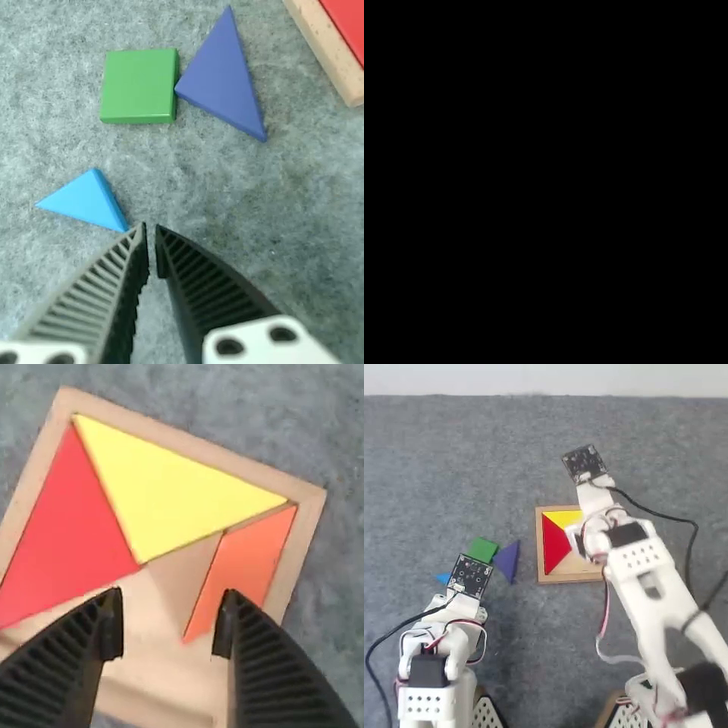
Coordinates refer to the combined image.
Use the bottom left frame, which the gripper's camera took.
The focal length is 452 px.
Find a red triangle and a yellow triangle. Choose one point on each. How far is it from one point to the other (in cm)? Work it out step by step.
Red triangle: pixel (63, 544), depth ≈ 18.8 cm
Yellow triangle: pixel (162, 487), depth ≈ 19.0 cm
Gap across the image ≈ 4.8 cm
Depth gap = 19.0 - 18.8 = 0.2 cm
Straight-line distance = √(gap across the image² + depth gap²) = √(4.8² + 0.2²) = 4.8 cm
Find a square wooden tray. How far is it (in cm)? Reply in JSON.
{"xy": [157, 697], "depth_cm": 18.9}
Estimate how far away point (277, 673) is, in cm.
9.5
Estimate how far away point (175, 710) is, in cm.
18.9
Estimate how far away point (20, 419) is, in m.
0.20
